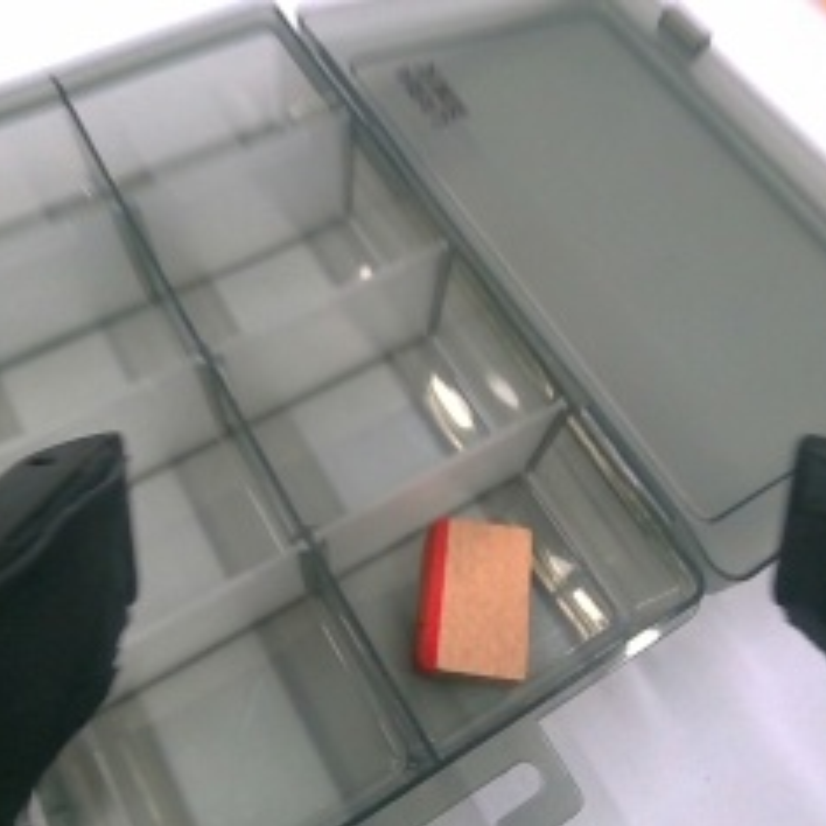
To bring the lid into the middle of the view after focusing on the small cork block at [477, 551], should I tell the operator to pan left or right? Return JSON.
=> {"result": "right"}
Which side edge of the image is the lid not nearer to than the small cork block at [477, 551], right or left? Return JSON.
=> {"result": "left"}
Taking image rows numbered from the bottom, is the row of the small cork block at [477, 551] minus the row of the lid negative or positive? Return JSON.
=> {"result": "negative"}
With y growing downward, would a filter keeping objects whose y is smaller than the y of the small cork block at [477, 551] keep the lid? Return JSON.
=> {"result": "yes"}
